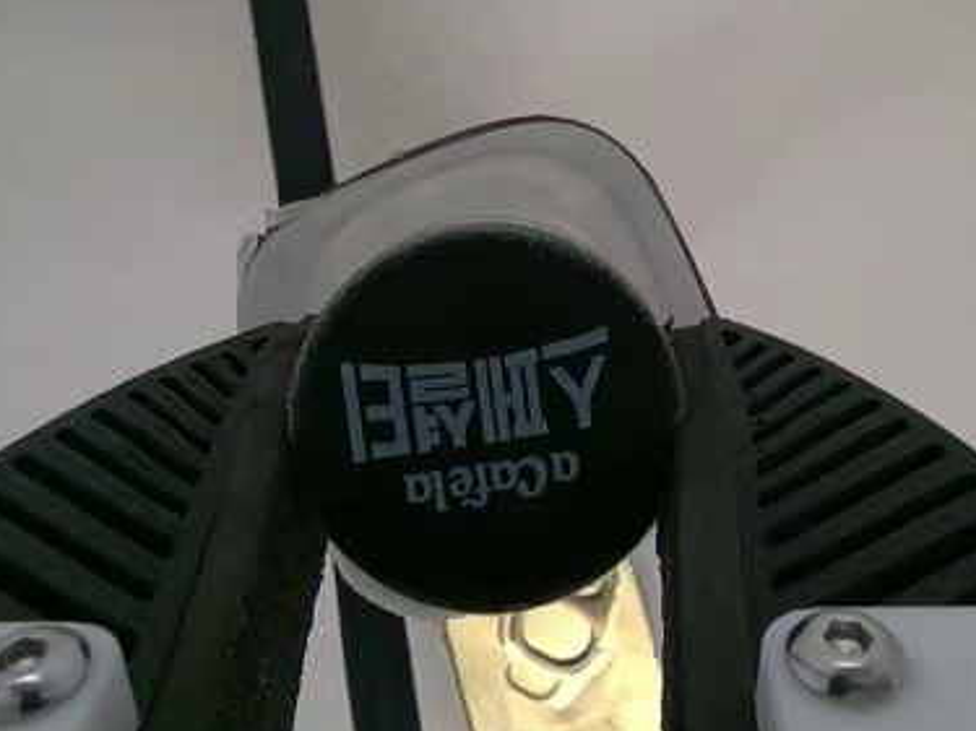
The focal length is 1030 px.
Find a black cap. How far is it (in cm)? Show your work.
Position in the image: (485, 386)
Edges: (320, 515), (653, 322)
Apparent size = √((653 − 320)² + (515 − 322)²) = 385 px
Real size ≈ 3.6 cm
Distance from the camera = focal length × real size / apparent size = 1030 × 3.6 / 385 = 9.6 cm
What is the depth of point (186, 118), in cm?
32.4
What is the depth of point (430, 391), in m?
0.095
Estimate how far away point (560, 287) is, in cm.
9.5
